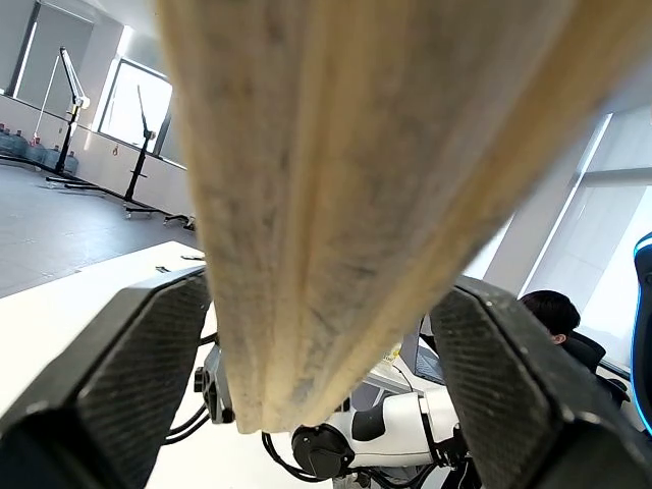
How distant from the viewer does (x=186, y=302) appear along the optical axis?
0.264ft

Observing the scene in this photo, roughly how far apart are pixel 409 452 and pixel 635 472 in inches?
14.49

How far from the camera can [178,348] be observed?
7.7cm

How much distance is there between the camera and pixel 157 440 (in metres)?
0.069

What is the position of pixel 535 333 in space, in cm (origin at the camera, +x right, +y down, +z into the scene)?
(4.0, 1.4, 6.0)

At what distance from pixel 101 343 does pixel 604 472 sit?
9.2 cm

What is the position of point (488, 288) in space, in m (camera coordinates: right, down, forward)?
(0.039, 0.007, 0.073)

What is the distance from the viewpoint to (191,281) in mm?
84

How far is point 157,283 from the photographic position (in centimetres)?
7.3

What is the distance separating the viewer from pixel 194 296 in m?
0.084

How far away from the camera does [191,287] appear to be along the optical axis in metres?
0.083

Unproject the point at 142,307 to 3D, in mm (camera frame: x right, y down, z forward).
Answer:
(-38, 10, 64)

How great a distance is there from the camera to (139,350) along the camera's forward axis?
62mm

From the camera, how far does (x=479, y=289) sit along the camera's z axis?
0.239 feet
